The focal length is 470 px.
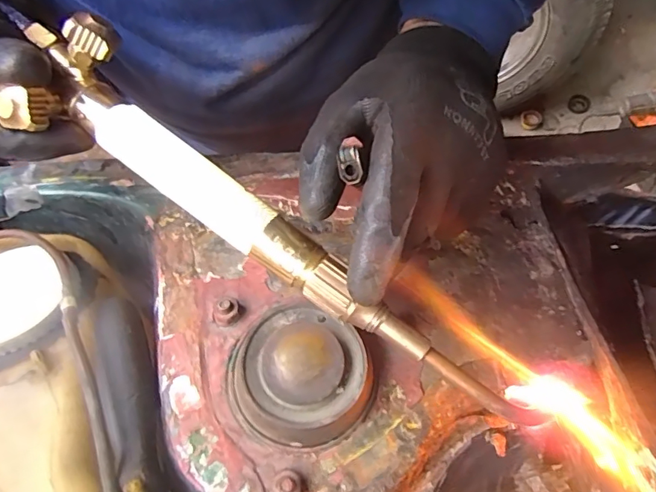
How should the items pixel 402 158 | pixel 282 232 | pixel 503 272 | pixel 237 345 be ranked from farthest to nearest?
pixel 503 272, pixel 237 345, pixel 282 232, pixel 402 158

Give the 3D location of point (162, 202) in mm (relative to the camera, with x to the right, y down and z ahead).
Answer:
(-109, -29, 316)

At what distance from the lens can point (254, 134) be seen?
1.146 ft

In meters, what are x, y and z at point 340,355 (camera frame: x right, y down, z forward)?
(0.006, 0.055, 0.238)

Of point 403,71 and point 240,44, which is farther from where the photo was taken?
point 240,44

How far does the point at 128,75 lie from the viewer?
30.8cm

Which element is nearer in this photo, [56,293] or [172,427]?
[172,427]

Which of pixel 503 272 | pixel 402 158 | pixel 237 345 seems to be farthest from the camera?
pixel 503 272

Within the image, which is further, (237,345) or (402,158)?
(237,345)

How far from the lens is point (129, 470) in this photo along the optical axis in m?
0.23

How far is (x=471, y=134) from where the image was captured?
0.714ft

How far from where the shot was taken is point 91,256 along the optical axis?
32.2 cm

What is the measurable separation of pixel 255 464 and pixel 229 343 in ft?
0.21

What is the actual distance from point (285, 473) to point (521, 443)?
16.7cm

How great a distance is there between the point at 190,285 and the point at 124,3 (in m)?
0.16

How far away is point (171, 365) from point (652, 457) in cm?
23.4

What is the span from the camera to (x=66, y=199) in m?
0.34

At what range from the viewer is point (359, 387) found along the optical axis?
0.770ft

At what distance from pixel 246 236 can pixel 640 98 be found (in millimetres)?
1471

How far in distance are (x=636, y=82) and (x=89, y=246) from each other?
6.544 feet

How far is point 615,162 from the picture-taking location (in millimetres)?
272

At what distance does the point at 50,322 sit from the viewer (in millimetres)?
272

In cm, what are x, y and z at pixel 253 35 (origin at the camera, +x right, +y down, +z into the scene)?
(-4.4, -12.5, 27.7)
